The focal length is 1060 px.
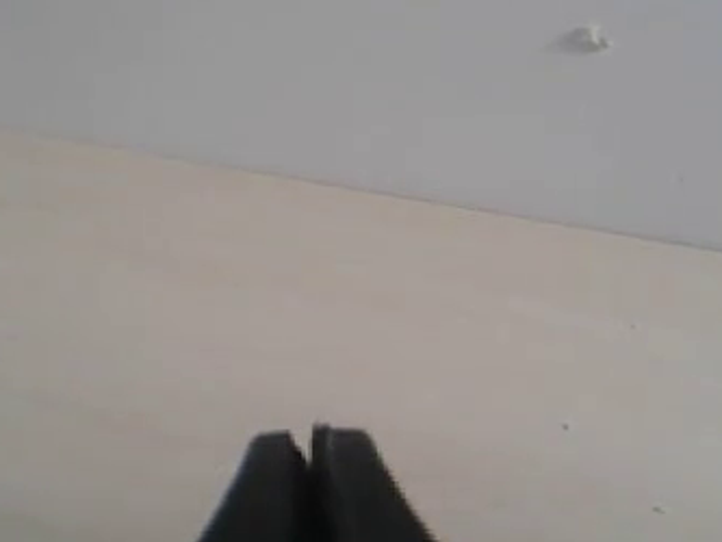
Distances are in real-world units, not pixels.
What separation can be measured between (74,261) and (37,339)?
0.076 meters

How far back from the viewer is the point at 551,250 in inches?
26.52

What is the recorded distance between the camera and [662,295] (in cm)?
64.8

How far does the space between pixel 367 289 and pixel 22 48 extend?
0.264 metres

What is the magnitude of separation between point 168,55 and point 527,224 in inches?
10.04

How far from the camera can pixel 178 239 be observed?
0.600 meters

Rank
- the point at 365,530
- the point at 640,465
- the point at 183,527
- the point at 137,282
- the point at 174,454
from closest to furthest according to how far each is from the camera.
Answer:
the point at 365,530
the point at 183,527
the point at 174,454
the point at 640,465
the point at 137,282

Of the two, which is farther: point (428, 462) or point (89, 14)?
point (89, 14)

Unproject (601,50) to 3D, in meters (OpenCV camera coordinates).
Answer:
(0.143, -0.131, 0.641)

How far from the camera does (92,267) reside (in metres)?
0.556

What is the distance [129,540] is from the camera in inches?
15.66

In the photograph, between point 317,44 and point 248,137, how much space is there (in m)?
0.078

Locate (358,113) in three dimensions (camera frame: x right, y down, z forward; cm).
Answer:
(-0.1, -9.9, 66.5)

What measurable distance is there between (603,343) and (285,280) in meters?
0.175

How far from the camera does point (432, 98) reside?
0.659 metres

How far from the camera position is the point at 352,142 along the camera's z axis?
677 millimetres

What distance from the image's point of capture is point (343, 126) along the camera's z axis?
670mm

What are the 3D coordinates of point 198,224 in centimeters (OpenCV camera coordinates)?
(-9.5, -2.7, 61.9)

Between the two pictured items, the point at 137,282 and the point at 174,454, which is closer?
the point at 174,454

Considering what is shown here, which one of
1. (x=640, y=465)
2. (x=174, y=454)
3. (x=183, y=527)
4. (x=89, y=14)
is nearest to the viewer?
(x=183, y=527)

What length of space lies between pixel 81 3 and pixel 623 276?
0.367m

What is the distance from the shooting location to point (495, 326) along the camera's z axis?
0.580 metres
